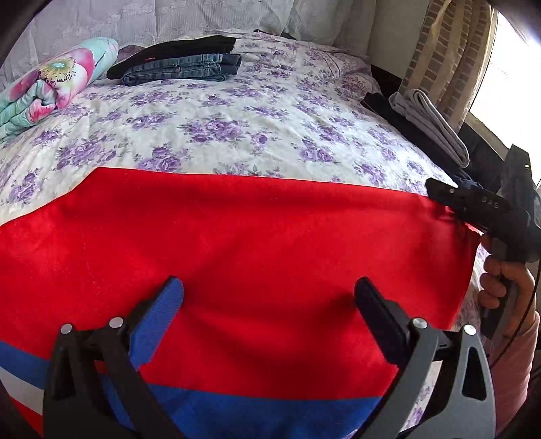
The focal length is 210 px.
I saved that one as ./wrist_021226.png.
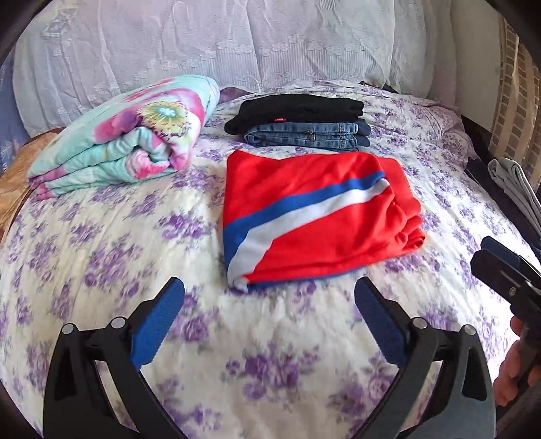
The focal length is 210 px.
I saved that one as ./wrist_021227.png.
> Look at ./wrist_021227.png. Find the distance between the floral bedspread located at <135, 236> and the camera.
About 0.189 m from the camera.
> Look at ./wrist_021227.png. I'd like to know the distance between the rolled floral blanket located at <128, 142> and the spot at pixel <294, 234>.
About 0.270 m apart.
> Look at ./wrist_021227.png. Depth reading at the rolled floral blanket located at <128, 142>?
I'd estimate 0.241 m.
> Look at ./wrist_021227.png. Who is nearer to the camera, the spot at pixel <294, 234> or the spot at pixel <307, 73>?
I'd say the spot at pixel <294, 234>.
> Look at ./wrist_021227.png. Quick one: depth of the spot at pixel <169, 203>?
0.226 m, roughly.
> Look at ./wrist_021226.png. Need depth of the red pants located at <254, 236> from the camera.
It's 0.125 m away.
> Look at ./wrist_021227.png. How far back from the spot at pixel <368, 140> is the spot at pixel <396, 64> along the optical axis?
I'd say 0.082 m.
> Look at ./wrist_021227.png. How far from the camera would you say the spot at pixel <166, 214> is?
It's roughly 0.212 m from the lens.
